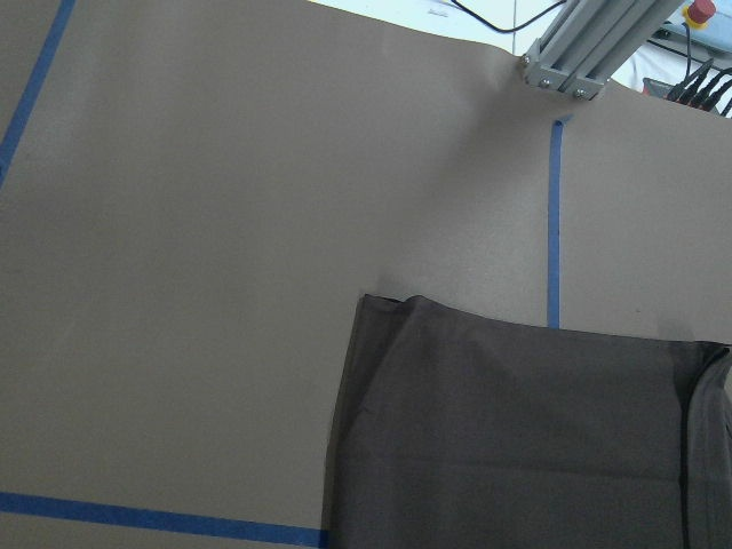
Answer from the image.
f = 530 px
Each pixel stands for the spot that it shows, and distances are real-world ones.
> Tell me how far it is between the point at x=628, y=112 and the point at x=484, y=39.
Looks like 203mm.
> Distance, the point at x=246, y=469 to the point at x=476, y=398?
Estimated: 160mm.
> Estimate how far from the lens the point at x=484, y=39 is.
Close to 608mm.
